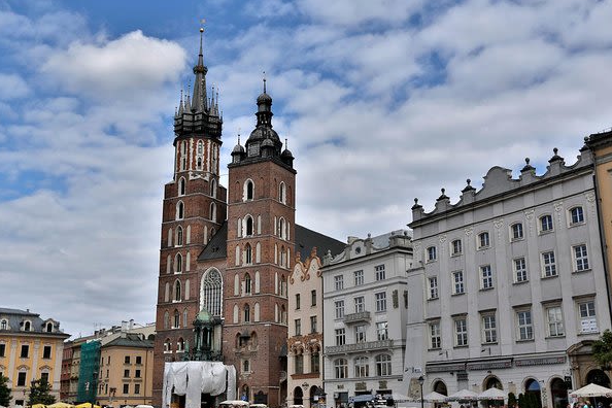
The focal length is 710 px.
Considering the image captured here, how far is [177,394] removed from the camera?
66751 mm

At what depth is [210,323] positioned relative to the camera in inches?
3082

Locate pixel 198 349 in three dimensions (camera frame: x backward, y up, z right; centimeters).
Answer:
(-7605, -1551, -1146)

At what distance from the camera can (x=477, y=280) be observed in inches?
1769

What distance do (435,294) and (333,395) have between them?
1572cm

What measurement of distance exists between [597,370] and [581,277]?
16.2ft

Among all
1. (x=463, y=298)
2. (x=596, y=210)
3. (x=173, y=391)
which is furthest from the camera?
(x=173, y=391)

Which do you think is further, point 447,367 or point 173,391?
point 173,391

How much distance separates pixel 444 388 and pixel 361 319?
10.7 m

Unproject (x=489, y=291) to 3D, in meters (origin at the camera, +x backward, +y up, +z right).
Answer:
(-44.05, -5.35, 11.29)

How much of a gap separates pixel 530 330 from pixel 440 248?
8954mm

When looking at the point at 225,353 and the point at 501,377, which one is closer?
the point at 501,377

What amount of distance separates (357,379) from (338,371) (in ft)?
10.2

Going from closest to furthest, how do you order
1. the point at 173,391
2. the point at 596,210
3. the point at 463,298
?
1. the point at 596,210
2. the point at 463,298
3. the point at 173,391

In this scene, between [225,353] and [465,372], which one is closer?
[465,372]

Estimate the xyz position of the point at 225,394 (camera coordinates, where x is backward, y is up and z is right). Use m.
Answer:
(-73.43, -19.51, -8.31)

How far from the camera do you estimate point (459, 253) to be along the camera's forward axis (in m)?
46.7

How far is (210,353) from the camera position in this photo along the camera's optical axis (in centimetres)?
7663

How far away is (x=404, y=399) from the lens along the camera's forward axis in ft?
146

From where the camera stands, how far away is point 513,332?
4217cm

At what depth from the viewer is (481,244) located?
45456 mm

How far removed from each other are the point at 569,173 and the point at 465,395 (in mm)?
13842

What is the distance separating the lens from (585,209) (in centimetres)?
3932
